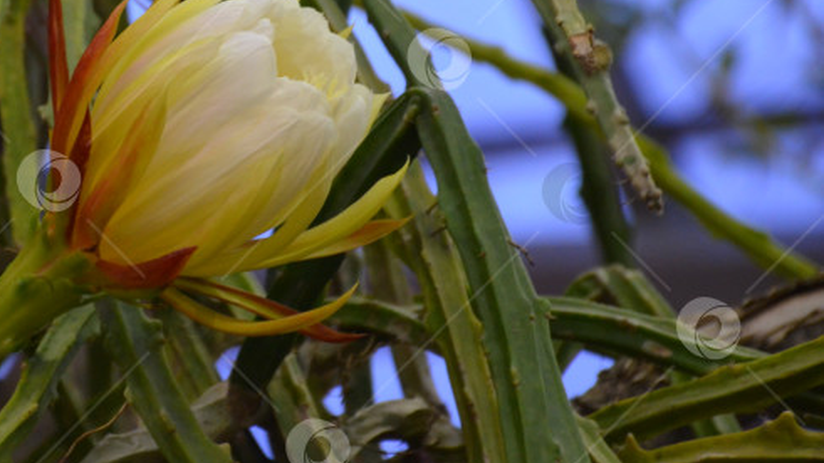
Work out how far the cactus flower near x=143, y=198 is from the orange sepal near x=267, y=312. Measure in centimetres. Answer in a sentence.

The estimated distance from the orange sepal near x=267, y=312 to the cactus flower near x=143, y=198 is 7.6 cm.

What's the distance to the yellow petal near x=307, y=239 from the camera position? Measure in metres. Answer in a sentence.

The camera sees the yellow petal near x=307, y=239 at a depth of 0.823 m.

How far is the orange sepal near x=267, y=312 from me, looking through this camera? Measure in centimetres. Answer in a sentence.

The orange sepal near x=267, y=312 appears at a camera distance of 82.3 cm.

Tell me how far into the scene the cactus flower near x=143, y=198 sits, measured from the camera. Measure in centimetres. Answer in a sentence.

The z-distance from the camera to the cactus flower near x=143, y=198 is 78.8 cm.

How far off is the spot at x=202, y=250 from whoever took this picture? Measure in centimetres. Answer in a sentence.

From the viewpoint of this photo, the spot at x=202, y=250 is 79.3 cm away.

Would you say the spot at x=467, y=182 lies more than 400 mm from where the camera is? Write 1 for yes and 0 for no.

1

